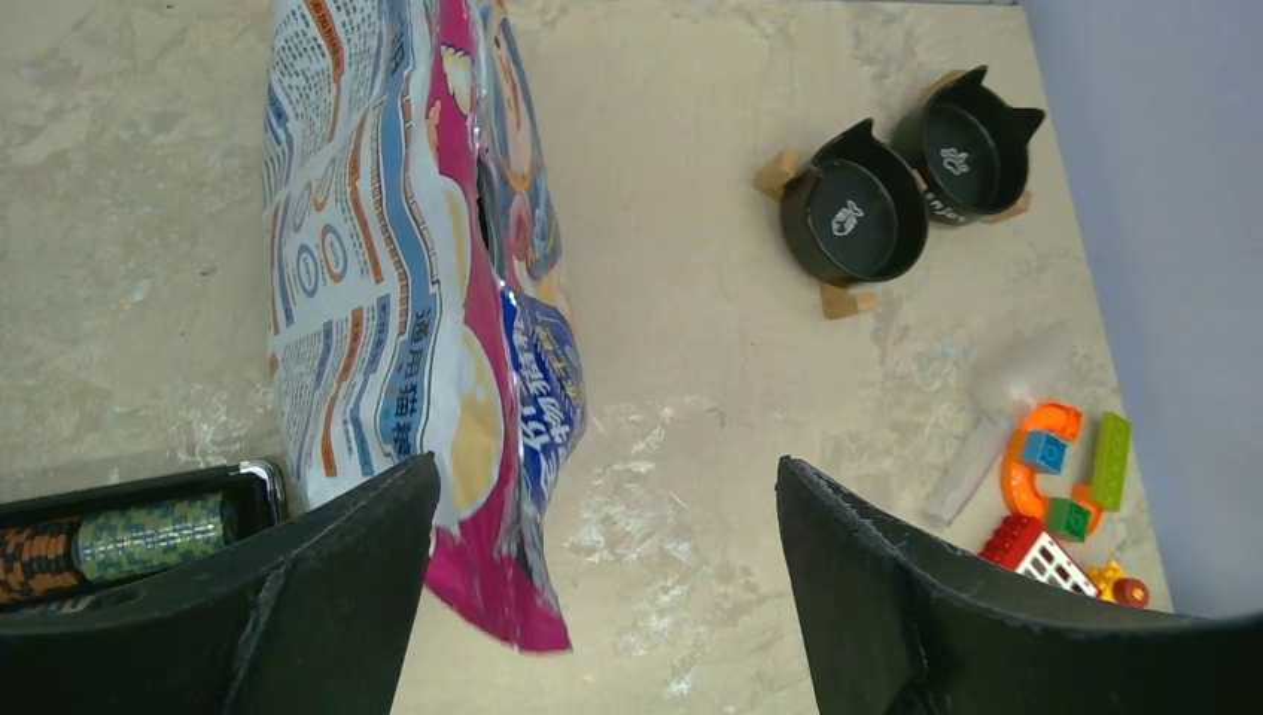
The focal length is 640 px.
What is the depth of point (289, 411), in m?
0.30
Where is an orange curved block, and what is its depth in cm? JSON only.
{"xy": [1055, 417], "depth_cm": 62.2}
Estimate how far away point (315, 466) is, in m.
0.25
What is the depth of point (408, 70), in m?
0.21
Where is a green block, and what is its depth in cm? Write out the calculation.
Pixel: (1116, 428)
Edge pixels: (1104, 508), (1118, 414)
Span in the image = sqrt((1118 - 1104)^2 + (508 - 414)^2) = 95 px
Real span ≈ 9.9 cm
Distance from the camera = focal length * real span / span in the image = 640 * 9.9 / 95 = 66.7 cm
